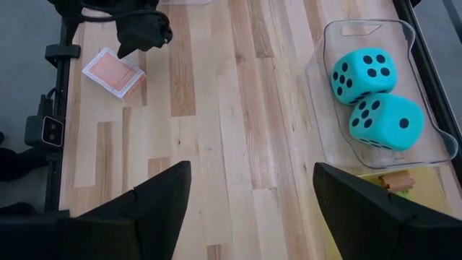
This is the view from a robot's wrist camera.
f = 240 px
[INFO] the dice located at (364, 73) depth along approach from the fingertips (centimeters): 31.6
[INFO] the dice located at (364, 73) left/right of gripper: right
